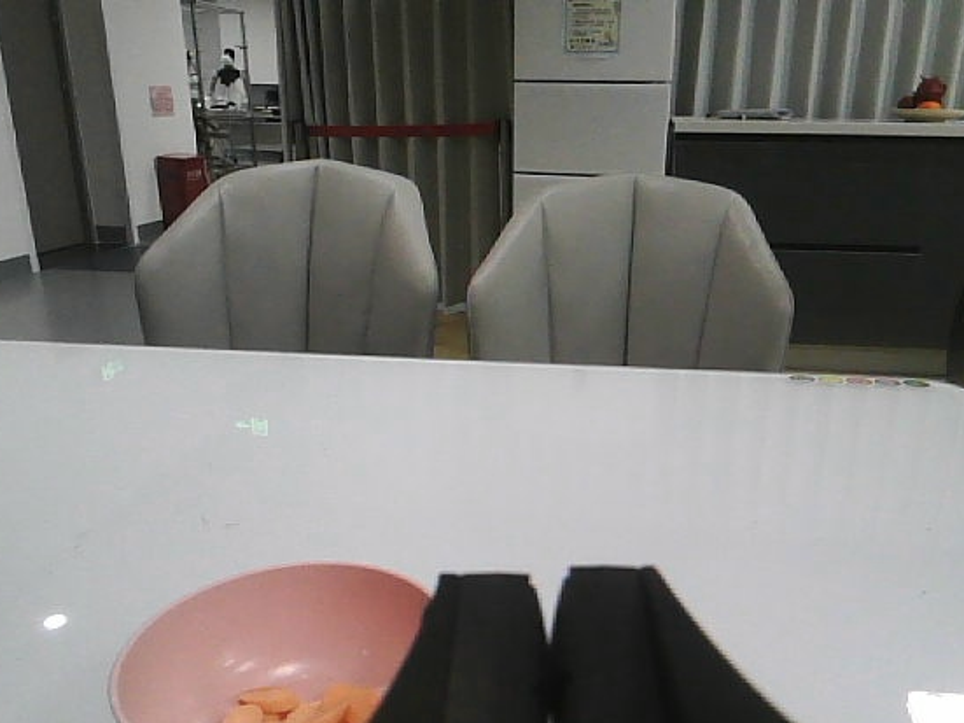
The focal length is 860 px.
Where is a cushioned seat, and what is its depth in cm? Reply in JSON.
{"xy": [307, 254], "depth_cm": 143.2}
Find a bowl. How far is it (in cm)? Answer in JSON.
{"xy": [307, 629], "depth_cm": 41.4}
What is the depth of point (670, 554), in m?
0.551
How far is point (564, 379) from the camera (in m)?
0.884
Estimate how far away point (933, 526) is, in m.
0.597
